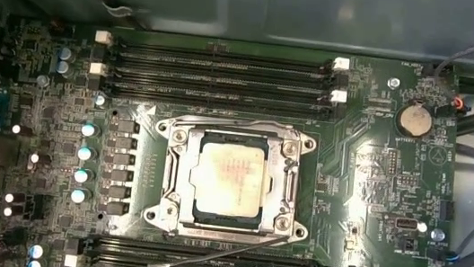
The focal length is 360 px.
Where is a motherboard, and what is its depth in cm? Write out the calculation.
Pixel: (171, 148)
Endpoints: (2, 185), (453, 173)
Size in the image = sqrt((453 - 2)^2 + (185 - 173)^2) = 451 px
Physical size ≈ 29.4 cm
Depth = focal length * physical size / size in the image = 360 * 29.4 / 451 = 23.5 cm
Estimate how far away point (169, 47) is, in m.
0.23
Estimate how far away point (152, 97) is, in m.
0.23
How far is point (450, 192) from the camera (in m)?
0.23
